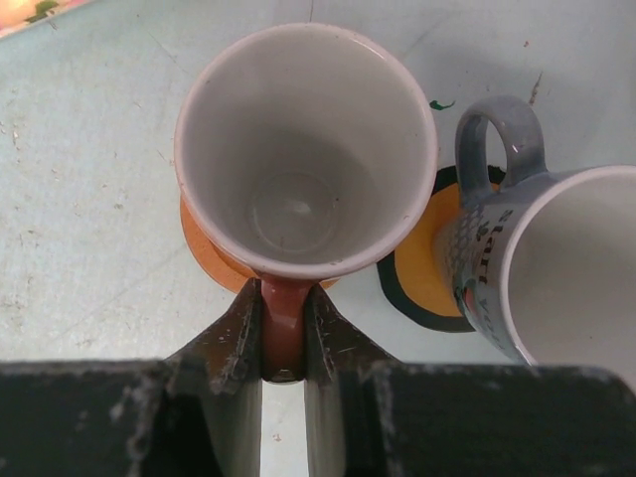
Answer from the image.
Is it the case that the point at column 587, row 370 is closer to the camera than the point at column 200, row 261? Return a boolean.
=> True
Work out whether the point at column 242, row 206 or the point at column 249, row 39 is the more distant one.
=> point at column 242, row 206
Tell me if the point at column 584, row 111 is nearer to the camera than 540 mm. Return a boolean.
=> True
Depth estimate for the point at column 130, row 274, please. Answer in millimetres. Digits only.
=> 201
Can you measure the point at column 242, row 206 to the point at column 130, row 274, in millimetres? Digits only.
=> 82
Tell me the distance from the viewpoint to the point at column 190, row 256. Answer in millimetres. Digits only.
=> 204
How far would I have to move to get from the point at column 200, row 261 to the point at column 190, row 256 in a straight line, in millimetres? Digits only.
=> 8
